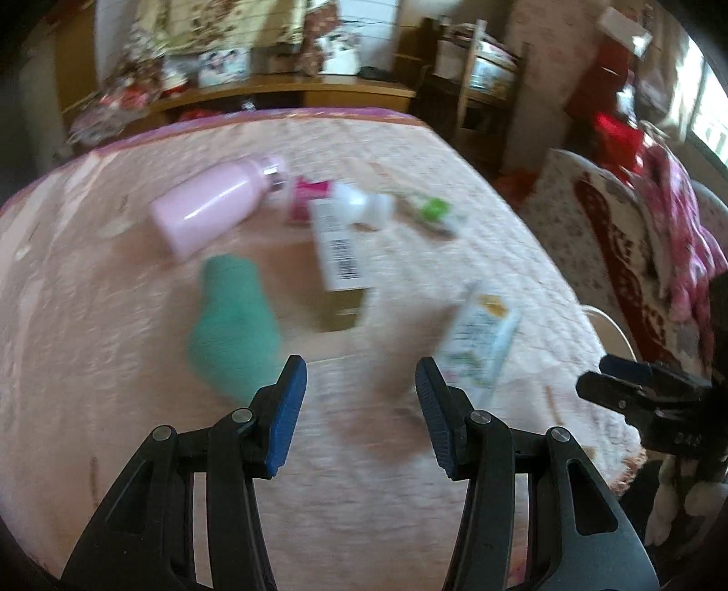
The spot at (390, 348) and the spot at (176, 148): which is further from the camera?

The spot at (176, 148)

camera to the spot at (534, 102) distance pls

41 inches

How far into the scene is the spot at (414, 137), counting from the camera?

20 inches

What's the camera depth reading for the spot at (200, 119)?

19 inches

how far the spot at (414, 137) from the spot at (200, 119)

20 inches

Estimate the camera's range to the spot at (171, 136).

17 inches

